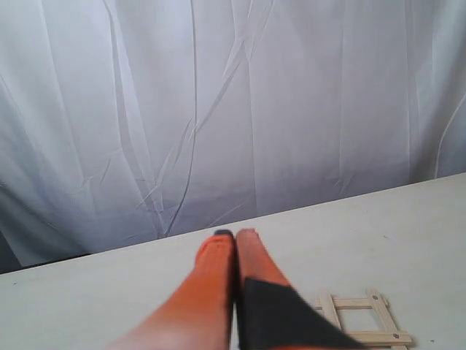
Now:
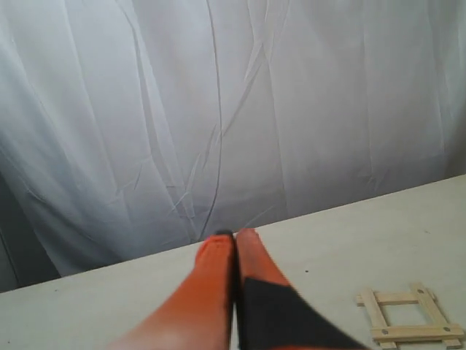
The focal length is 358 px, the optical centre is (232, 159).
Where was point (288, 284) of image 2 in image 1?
on the gripper
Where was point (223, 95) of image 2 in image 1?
[199, 91]
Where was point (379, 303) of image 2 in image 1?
[336, 307]
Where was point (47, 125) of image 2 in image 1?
[12, 110]
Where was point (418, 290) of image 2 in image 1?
[373, 296]
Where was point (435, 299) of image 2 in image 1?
[387, 306]
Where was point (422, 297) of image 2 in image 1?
[376, 302]
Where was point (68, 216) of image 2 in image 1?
[30, 204]
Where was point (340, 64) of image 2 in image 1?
[317, 68]
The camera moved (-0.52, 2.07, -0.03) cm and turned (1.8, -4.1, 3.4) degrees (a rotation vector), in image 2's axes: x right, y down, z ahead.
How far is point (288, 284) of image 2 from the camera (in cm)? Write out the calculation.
Same point in image 1: it moves with the camera, so can't triangulate
Depth by eye ≈ 8.2 cm
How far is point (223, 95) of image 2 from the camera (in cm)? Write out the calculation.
Same point in image 1: (199, 91)
Lens distortion: small
Without the rotation = (199, 91) rotated by (-1.8, 4.1, -3.4) degrees = (221, 104)
Parallax in y = 104 - 95 = 9 px, too small to triangulate
Depth by eye ≈ 82.4 cm
